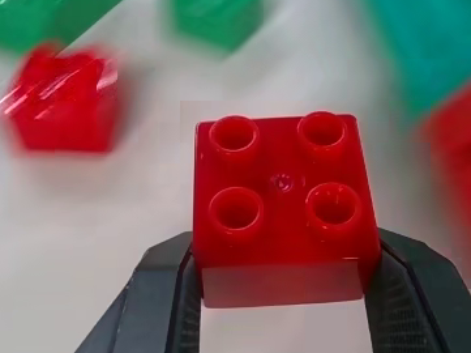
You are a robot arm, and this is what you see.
With the gripper opened to 6.8cm, will the square red block at <286, 211> fit between the fingers? Answer in JSON. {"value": true}
Say the depth of the square red block at <286, 211>. (Unit: centimetres) Answer in JSON. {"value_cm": 8.9}
